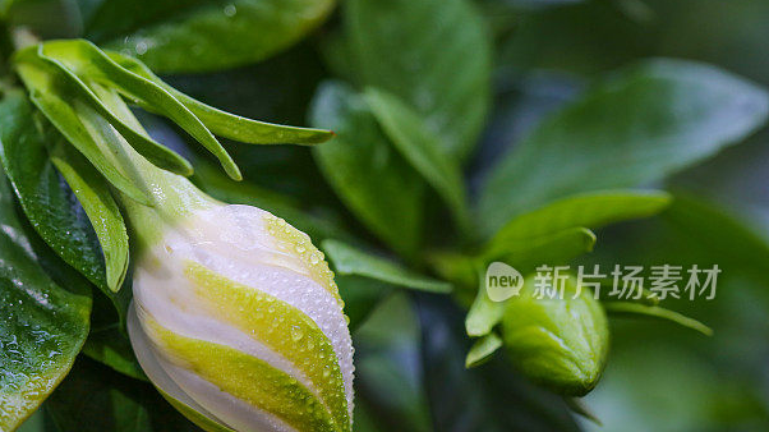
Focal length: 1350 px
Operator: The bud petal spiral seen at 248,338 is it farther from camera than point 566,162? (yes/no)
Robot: no
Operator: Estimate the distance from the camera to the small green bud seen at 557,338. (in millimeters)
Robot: 162
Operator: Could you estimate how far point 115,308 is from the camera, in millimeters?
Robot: 157
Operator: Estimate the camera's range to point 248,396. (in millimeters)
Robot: 147
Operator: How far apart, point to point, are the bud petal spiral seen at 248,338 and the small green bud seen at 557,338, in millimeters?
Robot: 41
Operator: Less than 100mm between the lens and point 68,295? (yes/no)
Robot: no
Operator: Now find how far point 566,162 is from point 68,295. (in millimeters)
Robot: 98
